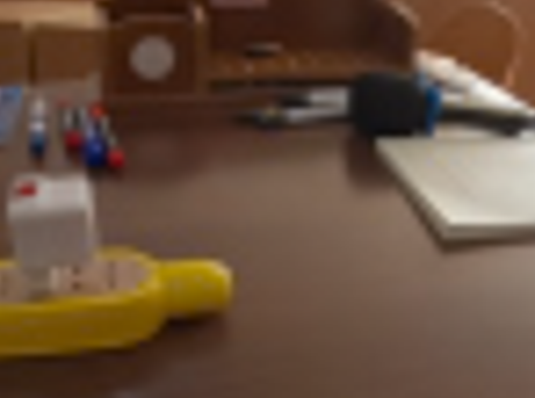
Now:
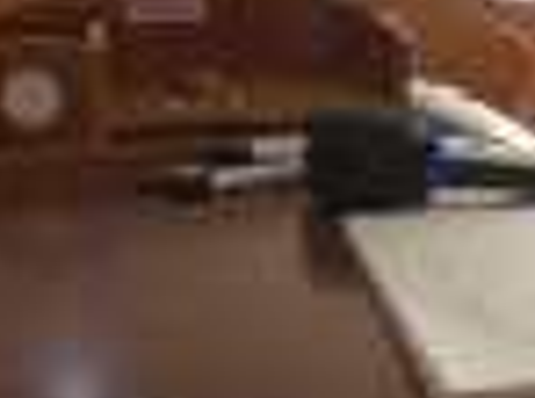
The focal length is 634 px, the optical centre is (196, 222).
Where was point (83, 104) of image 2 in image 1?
[190, 64]
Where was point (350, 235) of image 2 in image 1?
[381, 150]
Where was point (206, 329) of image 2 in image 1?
[304, 197]
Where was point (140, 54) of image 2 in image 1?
[225, 29]
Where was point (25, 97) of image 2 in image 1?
[148, 57]
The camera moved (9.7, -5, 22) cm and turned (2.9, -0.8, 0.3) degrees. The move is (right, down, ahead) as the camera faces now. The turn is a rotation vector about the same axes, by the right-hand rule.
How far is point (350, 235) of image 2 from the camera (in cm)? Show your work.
In image 1: (381, 150)
Lens distortion: too large to triangulate
Depth by eye ~ 40.4 cm
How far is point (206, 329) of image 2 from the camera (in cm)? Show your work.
In image 1: (304, 197)
Lens distortion: small
Corrected for the turn = (304, 197) rotated by (-2.9, 0.8, -0.3) degrees = (313, 228)
Parallax in x = 313 - 206 = 107 px
Pixels from centre = 313 - 196 = 117 px
Depth = (focal length * move right - pixels from centre * move ahead) / parallax = (634 * 9.7 - 117 * 22) / 107 = (6149.8 - 2574) / 107 = 3575.8 / 107 = 33.4 cm
